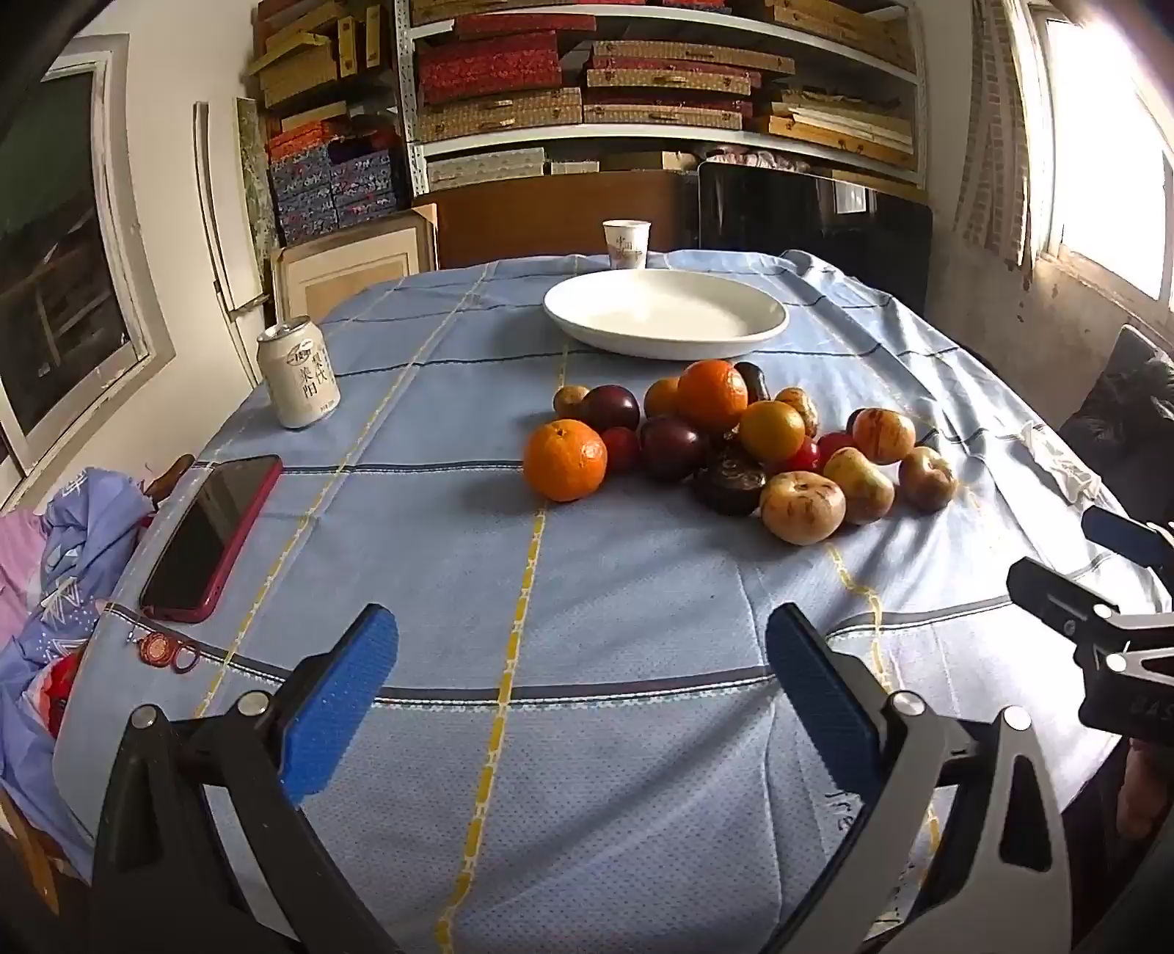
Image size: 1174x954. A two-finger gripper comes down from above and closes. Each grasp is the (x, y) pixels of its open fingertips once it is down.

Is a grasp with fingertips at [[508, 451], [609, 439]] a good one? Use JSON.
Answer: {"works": false, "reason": "slips"}

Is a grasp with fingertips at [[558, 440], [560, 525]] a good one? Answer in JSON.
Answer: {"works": true}

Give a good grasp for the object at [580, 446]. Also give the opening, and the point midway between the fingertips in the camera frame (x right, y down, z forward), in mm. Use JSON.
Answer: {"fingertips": [[511, 484], [620, 467]], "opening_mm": 65, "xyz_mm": [-8, -5, 264]}

